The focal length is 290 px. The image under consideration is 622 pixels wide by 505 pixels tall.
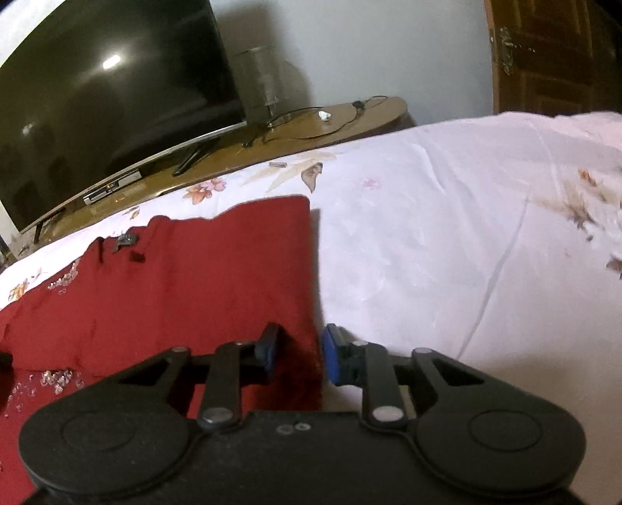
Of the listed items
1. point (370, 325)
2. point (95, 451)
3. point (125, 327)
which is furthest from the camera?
point (125, 327)

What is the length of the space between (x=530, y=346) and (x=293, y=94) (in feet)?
3.403

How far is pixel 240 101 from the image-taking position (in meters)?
0.688

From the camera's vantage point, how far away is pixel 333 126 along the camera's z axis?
0.727m

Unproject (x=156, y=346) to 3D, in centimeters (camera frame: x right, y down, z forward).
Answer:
(-9.9, 5.1, 16.8)

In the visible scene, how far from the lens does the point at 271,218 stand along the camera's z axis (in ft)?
0.780

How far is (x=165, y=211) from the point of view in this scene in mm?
343

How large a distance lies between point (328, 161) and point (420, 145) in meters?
0.117

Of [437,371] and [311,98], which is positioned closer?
[437,371]

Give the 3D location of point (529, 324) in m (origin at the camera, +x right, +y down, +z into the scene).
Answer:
(0.127, 0.032, 0.130)

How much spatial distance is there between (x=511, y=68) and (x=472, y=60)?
0.165 meters

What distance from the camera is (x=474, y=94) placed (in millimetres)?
890

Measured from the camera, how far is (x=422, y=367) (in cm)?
8.1

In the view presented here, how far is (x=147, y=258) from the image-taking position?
253 mm

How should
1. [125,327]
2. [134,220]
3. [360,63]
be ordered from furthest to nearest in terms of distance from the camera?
[360,63], [134,220], [125,327]

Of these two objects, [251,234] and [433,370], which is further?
[251,234]

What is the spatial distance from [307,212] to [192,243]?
105 mm

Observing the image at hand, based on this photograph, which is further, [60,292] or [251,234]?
[60,292]

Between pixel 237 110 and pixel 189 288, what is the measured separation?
0.680 meters

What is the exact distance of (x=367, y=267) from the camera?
0.191 m

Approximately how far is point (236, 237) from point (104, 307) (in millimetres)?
136

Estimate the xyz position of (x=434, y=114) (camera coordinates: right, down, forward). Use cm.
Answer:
(49.5, -60.9, 95.8)

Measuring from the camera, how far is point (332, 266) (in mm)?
198
